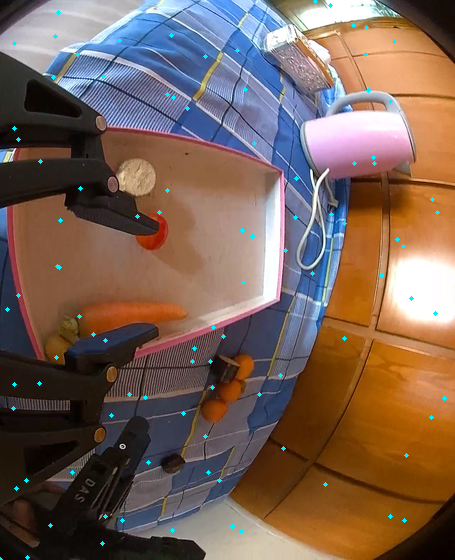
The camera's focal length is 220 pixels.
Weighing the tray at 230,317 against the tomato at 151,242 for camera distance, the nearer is the tomato.
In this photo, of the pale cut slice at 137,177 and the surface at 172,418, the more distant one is the surface at 172,418.
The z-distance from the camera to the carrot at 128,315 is 16.8 centimeters.
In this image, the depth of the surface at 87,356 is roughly 6.7 centimeters.
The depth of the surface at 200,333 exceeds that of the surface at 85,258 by 5.9 centimeters.
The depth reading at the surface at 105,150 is 14.4 centimeters.
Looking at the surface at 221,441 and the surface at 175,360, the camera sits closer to the surface at 175,360.
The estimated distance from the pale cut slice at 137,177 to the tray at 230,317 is 17.6 centimeters.
